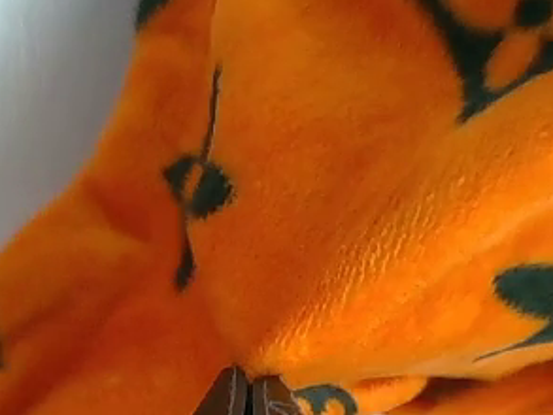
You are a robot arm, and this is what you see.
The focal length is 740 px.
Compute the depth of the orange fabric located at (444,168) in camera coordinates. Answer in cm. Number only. 16.3
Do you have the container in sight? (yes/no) No
